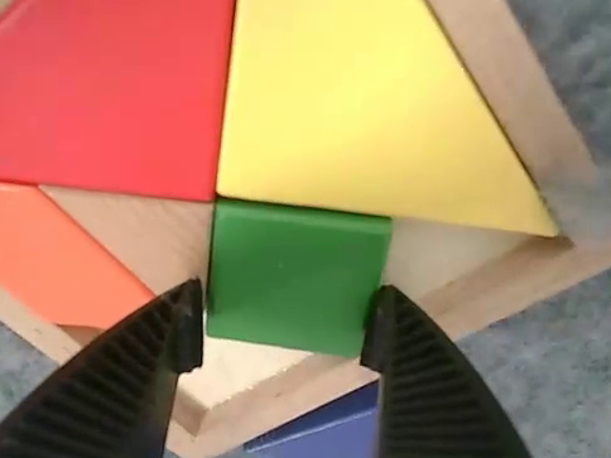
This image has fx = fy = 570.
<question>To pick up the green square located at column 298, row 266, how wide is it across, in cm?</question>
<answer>3 cm</answer>
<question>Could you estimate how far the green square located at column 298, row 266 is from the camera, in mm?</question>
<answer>118 mm</answer>
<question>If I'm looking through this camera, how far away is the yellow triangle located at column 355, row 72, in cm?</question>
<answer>10 cm</answer>
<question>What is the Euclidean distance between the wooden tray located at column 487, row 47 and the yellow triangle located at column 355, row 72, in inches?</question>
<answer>1 in</answer>
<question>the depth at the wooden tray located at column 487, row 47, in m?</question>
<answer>0.10 m</answer>
